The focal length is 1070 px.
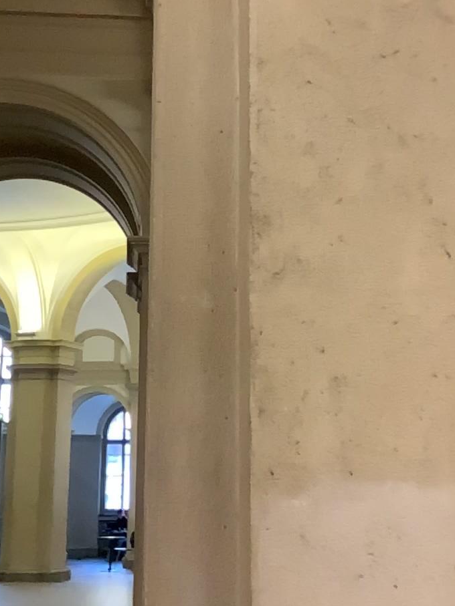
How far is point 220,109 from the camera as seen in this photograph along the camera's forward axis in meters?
2.27

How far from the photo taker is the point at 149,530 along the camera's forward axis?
2084 mm

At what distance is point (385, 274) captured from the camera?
2036 millimetres

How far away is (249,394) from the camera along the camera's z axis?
6.71ft

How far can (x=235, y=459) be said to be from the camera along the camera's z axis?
2137 mm

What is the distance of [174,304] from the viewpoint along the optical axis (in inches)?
85.3

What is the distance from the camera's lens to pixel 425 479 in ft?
6.46

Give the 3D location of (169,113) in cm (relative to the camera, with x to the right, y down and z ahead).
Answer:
(-12, -40, 223)

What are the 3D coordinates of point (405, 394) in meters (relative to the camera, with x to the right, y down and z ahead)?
(0.33, 0.17, 2.00)

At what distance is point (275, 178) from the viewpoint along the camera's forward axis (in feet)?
6.73

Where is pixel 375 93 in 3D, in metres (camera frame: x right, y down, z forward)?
(0.29, -0.41, 2.09)

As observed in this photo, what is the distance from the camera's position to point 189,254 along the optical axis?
7.20ft
